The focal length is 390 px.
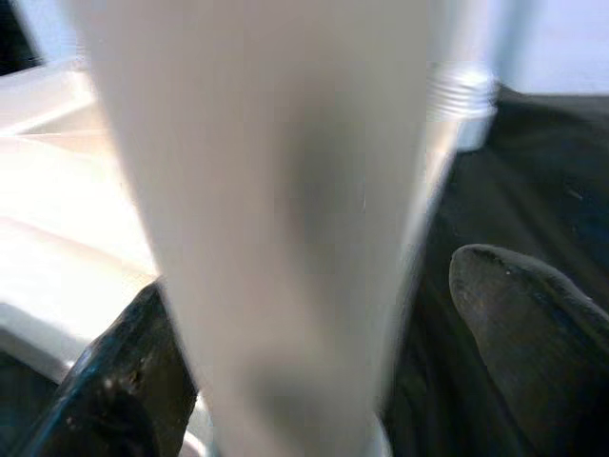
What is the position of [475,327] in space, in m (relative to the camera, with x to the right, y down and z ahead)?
(0.042, 0.025, 0.094)

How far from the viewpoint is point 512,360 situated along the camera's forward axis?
75mm

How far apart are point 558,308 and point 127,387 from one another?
73mm

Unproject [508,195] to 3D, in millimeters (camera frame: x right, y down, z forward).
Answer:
(170, -23, 320)

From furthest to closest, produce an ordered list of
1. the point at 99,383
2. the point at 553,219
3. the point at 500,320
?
1. the point at 553,219
2. the point at 500,320
3. the point at 99,383

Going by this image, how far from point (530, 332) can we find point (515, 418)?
0.019 m

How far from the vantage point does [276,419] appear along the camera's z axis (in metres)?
0.069

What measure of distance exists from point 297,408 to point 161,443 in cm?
2.5

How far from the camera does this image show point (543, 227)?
287mm

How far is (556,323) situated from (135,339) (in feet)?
0.236

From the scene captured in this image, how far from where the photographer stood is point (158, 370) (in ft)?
0.223

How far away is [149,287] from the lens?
0.247 ft

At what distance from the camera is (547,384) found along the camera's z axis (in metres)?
0.066

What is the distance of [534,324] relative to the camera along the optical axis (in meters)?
0.070

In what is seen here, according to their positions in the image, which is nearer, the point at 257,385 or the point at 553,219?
the point at 257,385

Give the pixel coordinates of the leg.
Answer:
(284, 238)

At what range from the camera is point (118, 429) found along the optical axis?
6.0 centimetres

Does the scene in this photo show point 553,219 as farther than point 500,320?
Yes
